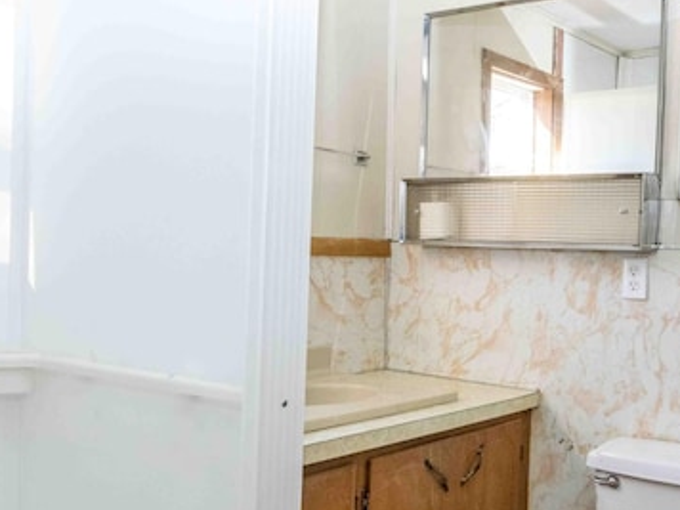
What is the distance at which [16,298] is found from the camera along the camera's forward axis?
189 cm

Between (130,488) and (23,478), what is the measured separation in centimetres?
35

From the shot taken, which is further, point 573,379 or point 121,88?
point 573,379

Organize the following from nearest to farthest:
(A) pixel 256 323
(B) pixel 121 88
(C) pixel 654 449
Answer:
(A) pixel 256 323 → (B) pixel 121 88 → (C) pixel 654 449

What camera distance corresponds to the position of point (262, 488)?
55.1 inches

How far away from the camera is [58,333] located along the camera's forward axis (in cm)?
181

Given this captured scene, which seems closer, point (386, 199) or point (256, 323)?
point (256, 323)

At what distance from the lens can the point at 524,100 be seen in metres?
2.58

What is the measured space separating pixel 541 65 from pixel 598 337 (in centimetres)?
77

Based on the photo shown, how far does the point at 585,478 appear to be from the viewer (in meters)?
2.44

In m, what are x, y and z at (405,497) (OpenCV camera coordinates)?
(0.15, 0.56, 2.10)

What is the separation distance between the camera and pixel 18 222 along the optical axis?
1.89 meters

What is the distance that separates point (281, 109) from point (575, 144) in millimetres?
1264

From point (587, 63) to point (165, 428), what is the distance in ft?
4.97

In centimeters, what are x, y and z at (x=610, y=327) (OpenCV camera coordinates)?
(72, 19, 240)

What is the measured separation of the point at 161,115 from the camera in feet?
5.28

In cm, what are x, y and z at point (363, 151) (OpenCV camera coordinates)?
(7, -31, 279)

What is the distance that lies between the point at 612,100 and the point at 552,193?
0.95 ft

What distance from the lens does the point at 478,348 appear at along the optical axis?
2.66 meters

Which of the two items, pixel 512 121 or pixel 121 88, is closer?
pixel 121 88

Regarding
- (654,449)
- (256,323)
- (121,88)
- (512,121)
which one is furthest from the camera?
(512,121)

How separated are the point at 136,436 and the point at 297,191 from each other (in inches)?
21.1

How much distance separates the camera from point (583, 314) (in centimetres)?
246
